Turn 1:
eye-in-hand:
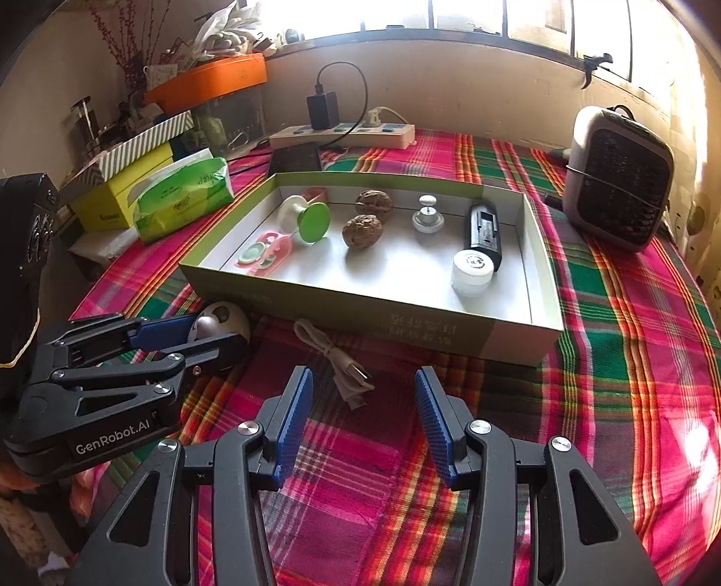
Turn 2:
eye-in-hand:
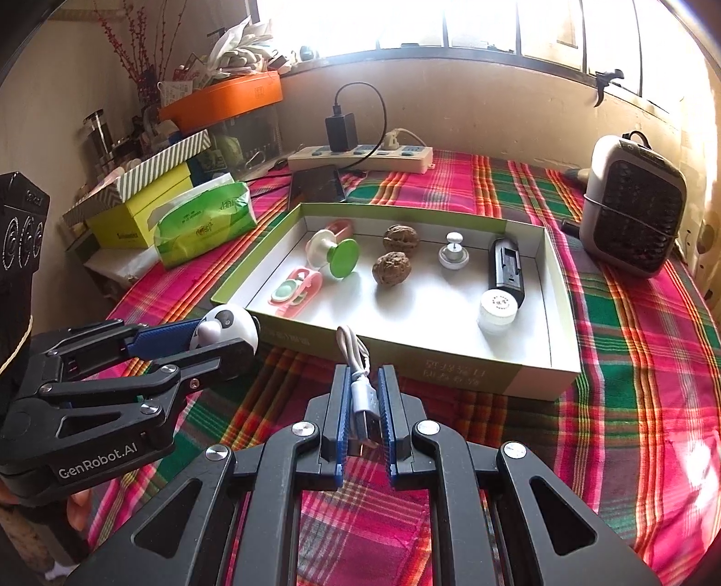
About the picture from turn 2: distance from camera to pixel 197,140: 38.6 centimeters.
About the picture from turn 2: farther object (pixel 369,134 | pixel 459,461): Pixel 369,134.
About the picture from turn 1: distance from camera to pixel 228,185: 29.9 centimeters.
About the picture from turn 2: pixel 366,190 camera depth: 36.4 centimeters.
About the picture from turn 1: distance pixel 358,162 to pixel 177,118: 34.4 centimeters.
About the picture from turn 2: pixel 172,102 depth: 39.6 centimeters.
